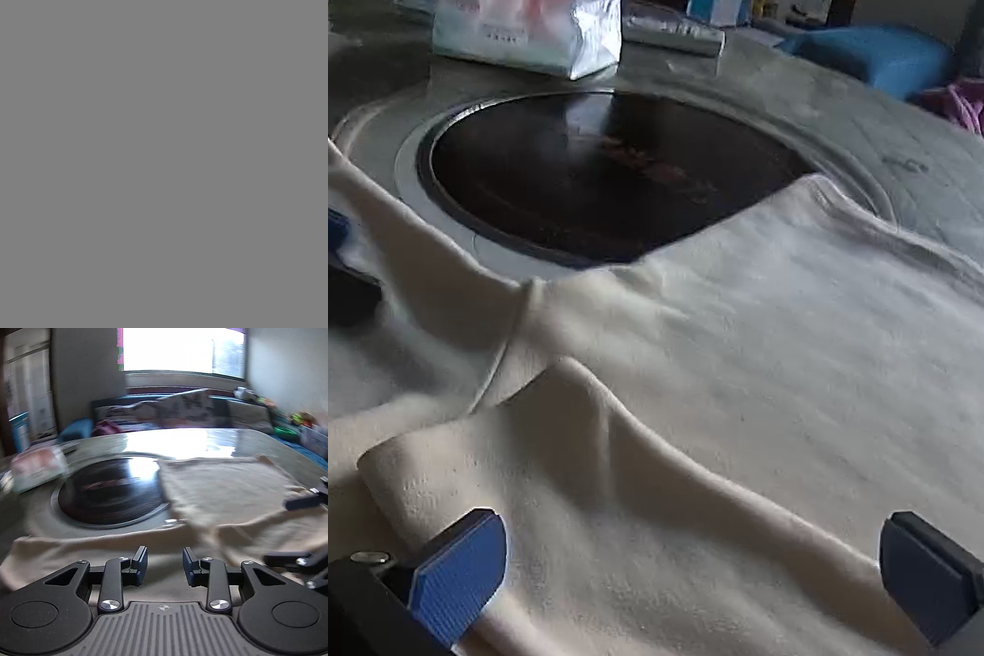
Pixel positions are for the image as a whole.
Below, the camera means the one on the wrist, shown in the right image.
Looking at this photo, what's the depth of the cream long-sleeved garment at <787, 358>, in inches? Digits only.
10.1
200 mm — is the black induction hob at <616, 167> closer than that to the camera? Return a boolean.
false
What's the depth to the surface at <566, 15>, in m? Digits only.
0.446
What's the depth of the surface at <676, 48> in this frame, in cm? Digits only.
59.6
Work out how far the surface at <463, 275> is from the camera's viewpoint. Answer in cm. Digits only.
24.6
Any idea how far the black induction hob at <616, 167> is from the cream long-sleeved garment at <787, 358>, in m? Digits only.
0.175
